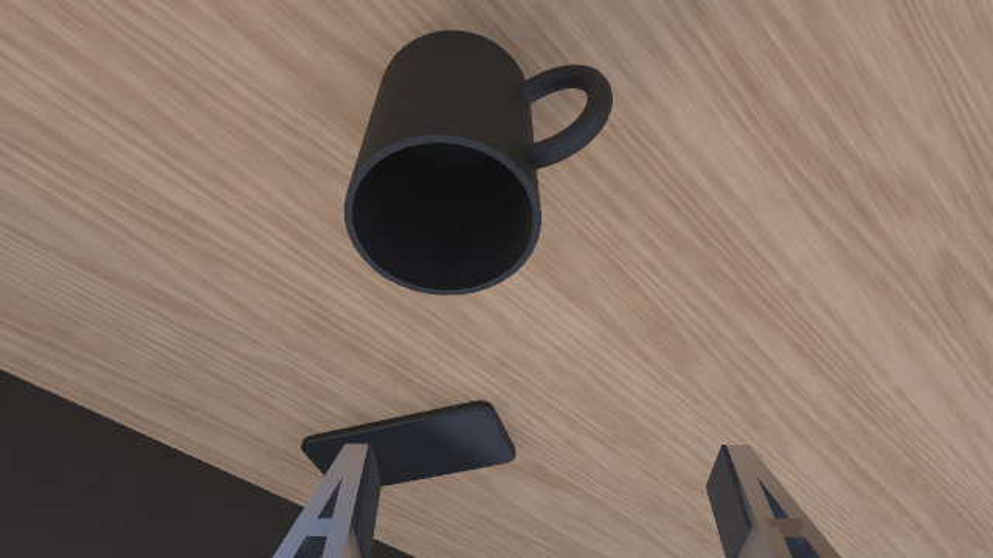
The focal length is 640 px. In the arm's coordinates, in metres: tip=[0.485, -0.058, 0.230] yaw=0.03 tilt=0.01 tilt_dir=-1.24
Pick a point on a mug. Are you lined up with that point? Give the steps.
Mug: at (458, 191)
Where the gripper would land: (515, 45)
Error right in the picture: about -0.027 m
Error up in the picture: about -0.064 m
Picture right, in the arm's axes = (cos(yaw), sin(yaw)) = (cos(0.03), sin(0.03)) = (1.000, 0.030)
Picture up, in the arm's axes = (-sin(yaw), cos(yaw)) = (-0.030, 1.000)
Move = error right * picture right + error up * picture up = -0.027 * (1.000, 0.030) + (-0.064) * (-0.030, 1.000) = (-0.025, -0.065) m
New position = tip + move = (0.485, -0.058) + (-0.025, -0.065) = (0.460, -0.123) m
Distance to move = sqrt((-0.025)^2 + (-0.065)^2) = 0.070 m
Lined up (within 0.02 m)? 0.070 >= 0.02, so no
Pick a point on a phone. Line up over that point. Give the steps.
Phone: at (422, 442)
Where the gripper would land: (515, 45)
Error right in the picture: about -0.062 m
Error up in the picture: about -0.300 m
Picture right, in the arm's axes = (cos(yaw), sin(yaw)) = (cos(0.03), sin(0.03)) = (1.000, 0.030)
Picture up, in the arm's axes = (-sin(yaw), cos(yaw)) = (-0.030, 1.000)
Move = error right * picture right + error up * picture up = -0.062 * (1.000, 0.030) + (-0.300) * (-0.030, 1.000) = (-0.053, -0.302) m
New position = tip + move = (0.485, -0.058) + (-0.053, -0.302) = (0.432, -0.360) m
Distance to move = sqrt((-0.053)^2 + (-0.302)^2) = 0.307 m
Lined up before moving (within 0.02 m)? 0.307 >= 0.02, so no
